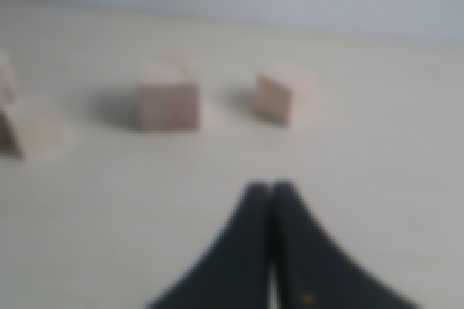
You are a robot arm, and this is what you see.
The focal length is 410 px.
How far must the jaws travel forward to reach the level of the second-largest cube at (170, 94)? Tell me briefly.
The second-largest cube at (170, 94): 28.2 cm.

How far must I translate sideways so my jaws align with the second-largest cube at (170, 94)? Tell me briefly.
About 9.1 cm to the left.

